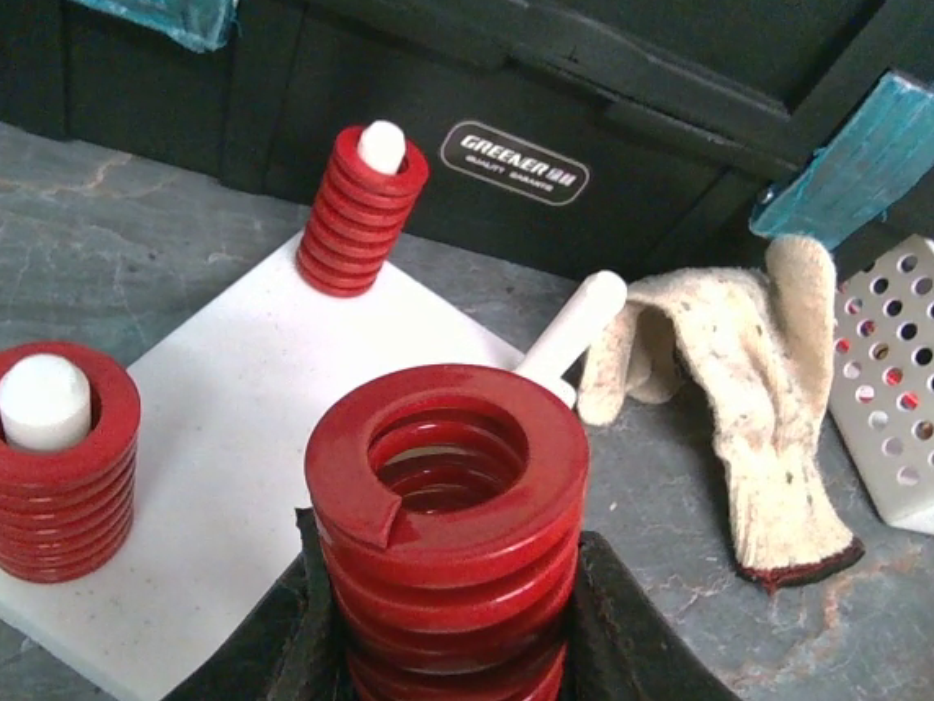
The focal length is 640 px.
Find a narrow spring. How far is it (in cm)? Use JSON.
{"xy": [361, 208], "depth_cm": 19.9}
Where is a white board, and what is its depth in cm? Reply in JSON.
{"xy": [237, 388], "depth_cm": 19.1}
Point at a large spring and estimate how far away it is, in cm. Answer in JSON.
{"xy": [448, 469], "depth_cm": 8.0}
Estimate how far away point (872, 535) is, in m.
0.284
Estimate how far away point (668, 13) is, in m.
0.202
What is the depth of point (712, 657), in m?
0.213
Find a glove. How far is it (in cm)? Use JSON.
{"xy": [750, 332], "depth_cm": 25.3}
